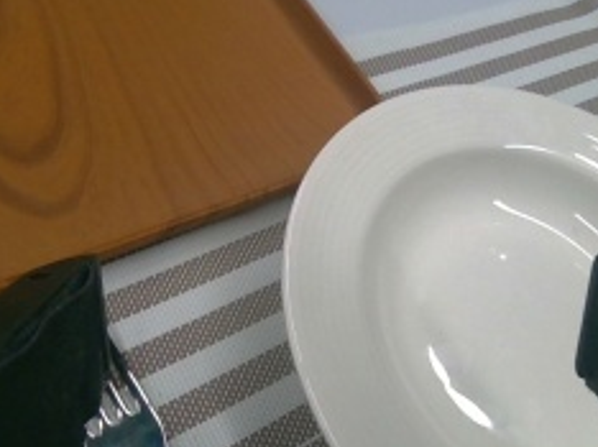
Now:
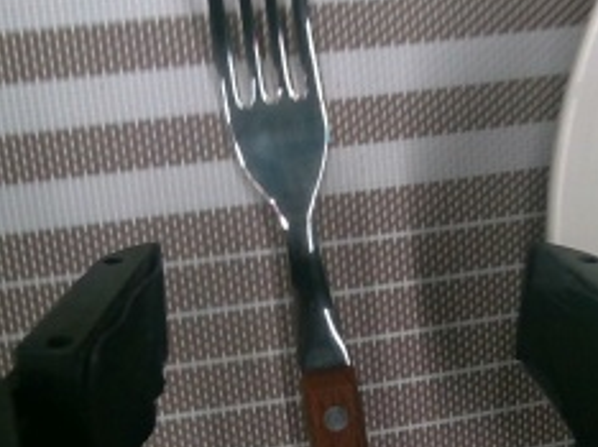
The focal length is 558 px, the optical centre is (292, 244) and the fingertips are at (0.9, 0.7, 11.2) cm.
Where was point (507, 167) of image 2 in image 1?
[284, 412]
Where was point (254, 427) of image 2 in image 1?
out of view
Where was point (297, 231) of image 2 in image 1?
out of view
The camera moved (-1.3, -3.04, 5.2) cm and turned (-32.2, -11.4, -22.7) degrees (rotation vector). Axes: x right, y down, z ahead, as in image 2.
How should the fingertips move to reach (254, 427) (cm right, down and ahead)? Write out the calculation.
Match in image 1: out of view, so can't triangulate
Depth by eye ~ 14.1 cm
Right of the camera = (x - centre x) * depth / focal length = (254 - 292) * 14.1 / 558 = -1.0 cm
Down from the camera = (y - centre y) * depth / focal length = (427 - 244) * 14.1 / 558 = 4.6 cm
Offset = (right, down, depth) - fingertips = (-1.0, 4.6, 14.1) - (0.9, 0.7, 11.2) = (-1.9, 3.9, 2.9) cm
Is that point where the fingertips would close? no
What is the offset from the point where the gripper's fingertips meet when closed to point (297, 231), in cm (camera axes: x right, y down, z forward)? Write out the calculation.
Match in image 1: out of view, so can't triangulate
Depth by eye ~ 13.5 cm
Right of the camera = (x - centre x) * depth / focal length = (297 - 292) * 13.5 / 558 = 0.1 cm
Down from the camera = (y - centre y) * depth / focal length = (231 - 244) * 13.5 / 558 = -0.3 cm
Offset = (right, down, depth) - fingertips = (0.1, -0.3, 13.5) - (0.9, 0.7, 11.2) = (-0.8, -1.0, 2.3) cm
Is that point where the fingertips would close? no
